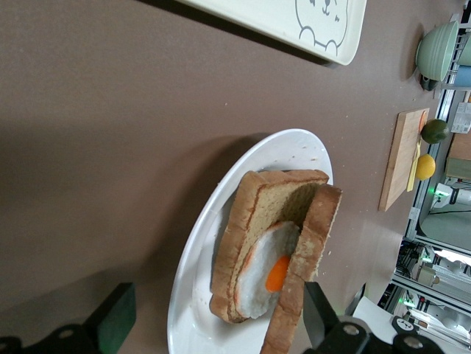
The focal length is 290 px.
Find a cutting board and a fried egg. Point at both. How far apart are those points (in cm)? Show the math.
Cutting board: pixel (406, 138), depth ~ 69.7 cm
Fried egg: pixel (259, 285), depth ~ 23.3 cm
Gap in the image plane ~ 44.1 cm
Depth gap = 69.7 - 23.3 = 46.4 cm
Distance = sqrt(gap in the image plane**2 + depth gap**2) = sqrt(44.1**2 + 46.4**2) = 64.0 cm
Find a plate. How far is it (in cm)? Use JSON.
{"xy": [195, 331], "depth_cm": 21.0}
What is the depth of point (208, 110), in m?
0.193
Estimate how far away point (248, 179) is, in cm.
19.7
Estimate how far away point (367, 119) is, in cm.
47.0
